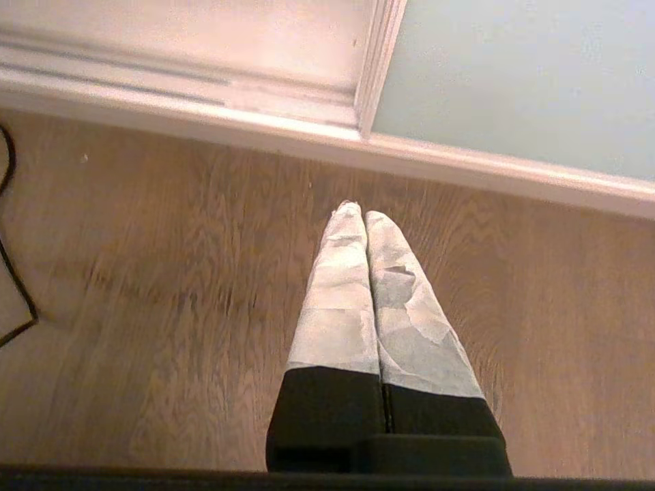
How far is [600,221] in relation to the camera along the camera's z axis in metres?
0.80

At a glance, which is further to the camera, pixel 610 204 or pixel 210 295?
pixel 610 204

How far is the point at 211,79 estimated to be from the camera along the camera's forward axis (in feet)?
2.42

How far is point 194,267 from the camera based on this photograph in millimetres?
709

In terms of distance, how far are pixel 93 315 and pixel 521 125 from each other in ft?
2.32

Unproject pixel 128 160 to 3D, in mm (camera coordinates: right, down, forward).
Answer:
(-346, -148, 760)

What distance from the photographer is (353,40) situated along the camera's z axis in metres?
0.78

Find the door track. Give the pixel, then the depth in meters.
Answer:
[121, 76], 0.727 meters

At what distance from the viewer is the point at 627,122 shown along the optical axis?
0.61 metres

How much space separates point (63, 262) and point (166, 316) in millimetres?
192

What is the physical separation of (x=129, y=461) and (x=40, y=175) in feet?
1.61

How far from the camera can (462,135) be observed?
687 mm

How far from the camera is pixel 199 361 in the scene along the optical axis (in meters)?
0.66

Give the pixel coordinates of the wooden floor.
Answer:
(155, 307)

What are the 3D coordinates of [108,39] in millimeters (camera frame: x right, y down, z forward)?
(-375, -352, 745)

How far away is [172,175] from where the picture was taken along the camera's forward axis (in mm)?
757

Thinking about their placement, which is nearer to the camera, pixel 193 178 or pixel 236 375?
pixel 236 375

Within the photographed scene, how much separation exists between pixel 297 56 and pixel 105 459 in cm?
68.6

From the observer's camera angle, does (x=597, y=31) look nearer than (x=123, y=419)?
Yes
